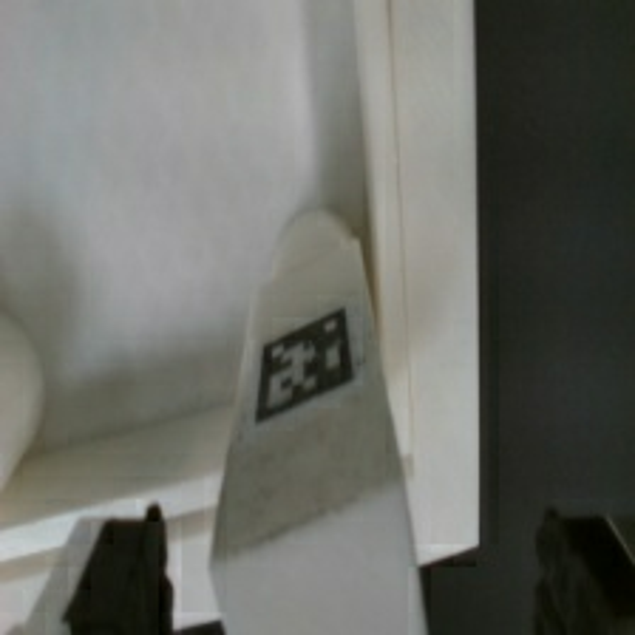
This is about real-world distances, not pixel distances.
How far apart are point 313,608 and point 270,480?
0.045ft

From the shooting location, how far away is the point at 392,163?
119 millimetres

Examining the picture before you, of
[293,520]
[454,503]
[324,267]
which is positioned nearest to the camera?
[293,520]

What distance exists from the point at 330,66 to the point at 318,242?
3.1 centimetres

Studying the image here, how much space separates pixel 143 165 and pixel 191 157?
0.050ft

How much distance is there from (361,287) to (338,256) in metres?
0.017

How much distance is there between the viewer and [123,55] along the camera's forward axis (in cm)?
13.5

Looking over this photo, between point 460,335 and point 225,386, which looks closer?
point 460,335

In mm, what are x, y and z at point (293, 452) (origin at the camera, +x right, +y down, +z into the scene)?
(-5, 14, 78)

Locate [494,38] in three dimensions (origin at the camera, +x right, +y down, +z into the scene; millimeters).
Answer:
(53, -48, 139)

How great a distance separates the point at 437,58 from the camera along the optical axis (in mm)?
113

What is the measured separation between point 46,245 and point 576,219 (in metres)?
0.177

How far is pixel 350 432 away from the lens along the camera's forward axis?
0.248 ft

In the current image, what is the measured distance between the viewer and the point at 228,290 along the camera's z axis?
152 millimetres

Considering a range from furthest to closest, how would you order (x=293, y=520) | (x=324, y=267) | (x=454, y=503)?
1. (x=454, y=503)
2. (x=324, y=267)
3. (x=293, y=520)

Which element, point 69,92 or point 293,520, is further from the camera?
point 69,92

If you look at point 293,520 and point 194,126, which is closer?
point 293,520

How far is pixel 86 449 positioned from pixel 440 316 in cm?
12.4

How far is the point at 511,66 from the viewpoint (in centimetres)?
14.1

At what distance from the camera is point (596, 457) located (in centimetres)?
17.3

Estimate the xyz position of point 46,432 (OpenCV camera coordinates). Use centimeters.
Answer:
(-9.9, 2.4, 16.2)

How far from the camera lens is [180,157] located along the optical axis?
0.142 meters

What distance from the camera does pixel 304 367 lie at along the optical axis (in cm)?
9.4
